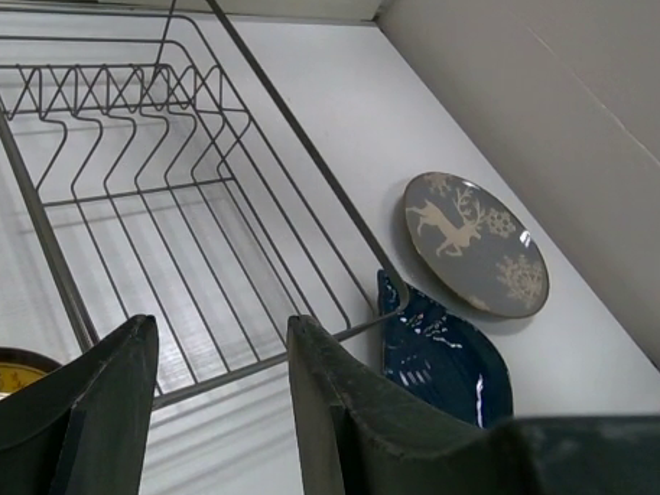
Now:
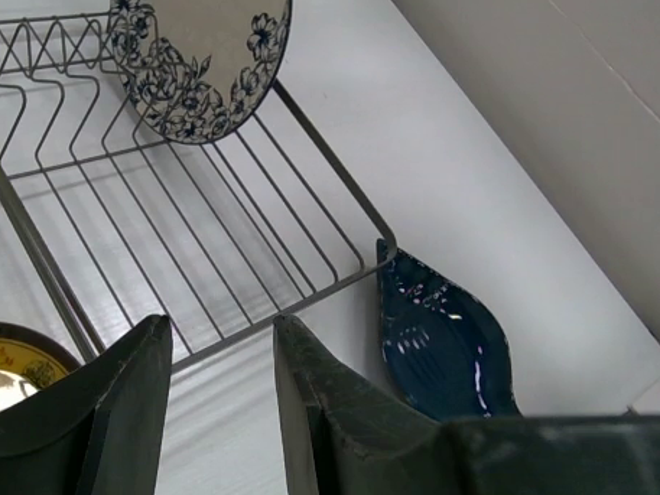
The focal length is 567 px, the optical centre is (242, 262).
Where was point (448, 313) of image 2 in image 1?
[449, 342]
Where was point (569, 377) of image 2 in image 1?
[572, 407]
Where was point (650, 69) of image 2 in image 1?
[640, 107]
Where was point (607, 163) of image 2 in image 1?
[603, 197]
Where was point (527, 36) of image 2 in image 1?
[521, 76]
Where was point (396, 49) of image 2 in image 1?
[395, 89]
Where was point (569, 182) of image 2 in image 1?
[567, 215]
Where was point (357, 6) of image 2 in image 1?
[357, 48]
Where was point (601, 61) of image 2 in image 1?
[593, 99]
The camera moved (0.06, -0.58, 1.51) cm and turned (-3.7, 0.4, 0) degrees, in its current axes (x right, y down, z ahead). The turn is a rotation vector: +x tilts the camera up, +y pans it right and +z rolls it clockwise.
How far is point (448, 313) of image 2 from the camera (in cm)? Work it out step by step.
Match in image 1: (449, 342)
Lens distortion: small
Without the rotation = (449, 342) rotated by (3.7, -0.4, 0) degrees = (443, 305)
Shift in y = 305 - 313 = -8 px, too small to triangulate
Estimated depth ~ 54.6 cm
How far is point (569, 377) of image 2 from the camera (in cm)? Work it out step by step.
Match in image 1: (572, 407)
Lens distortion: small
Without the rotation = (572, 407) rotated by (3.7, -0.4, 0) degrees = (562, 368)
Shift in y = 368 - 377 = -9 px, too small to triangulate
Estimated depth ~ 60.9 cm
